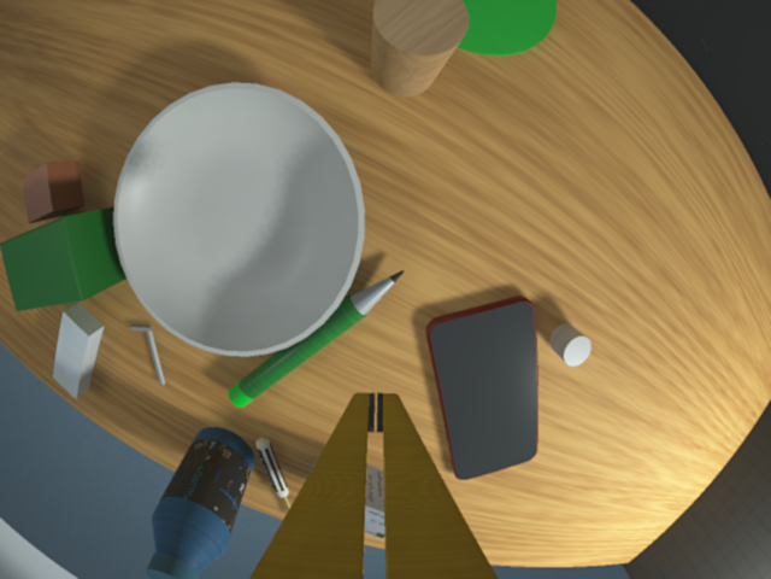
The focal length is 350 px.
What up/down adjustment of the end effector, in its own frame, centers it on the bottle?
Down: 9.8 centimetres.
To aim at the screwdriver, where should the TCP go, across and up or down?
Left: 8.0 centimetres; down: 12.3 centimetres.
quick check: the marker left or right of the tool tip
Left.
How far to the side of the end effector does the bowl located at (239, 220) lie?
Left: 7.8 centimetres.
